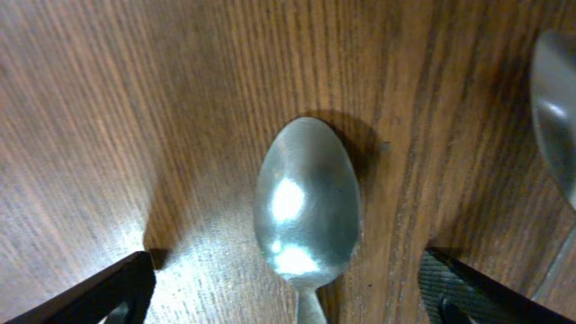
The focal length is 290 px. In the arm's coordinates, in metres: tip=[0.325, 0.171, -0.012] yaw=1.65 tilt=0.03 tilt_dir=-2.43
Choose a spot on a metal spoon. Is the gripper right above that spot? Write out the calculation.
Metal spoon: at (307, 203)
Where the gripper would land: (285, 261)
Error right in the picture: about 0.006 m
Error up in the picture: about 0.032 m
Picture right, in the arm's axes = (cos(yaw), sin(yaw)) = (cos(1.65), sin(1.65)) = (-0.079, 0.997)
Picture up, in the arm's axes = (-sin(yaw), cos(yaw)) = (-0.997, -0.079)
Move = error right * picture right + error up * picture up = 0.006 * (-0.079, 0.997) + 0.032 * (-0.997, -0.079) = (-0.032, 0.003) m
New position = tip + move = (0.325, 0.171) + (-0.032, 0.003) = (0.293, 0.174) m
Length of the move = sqrt((-0.032)^2 + 0.003^2) = 0.032 m
Lined up (within 0.02 m)? 0.032 >= 0.02, so no
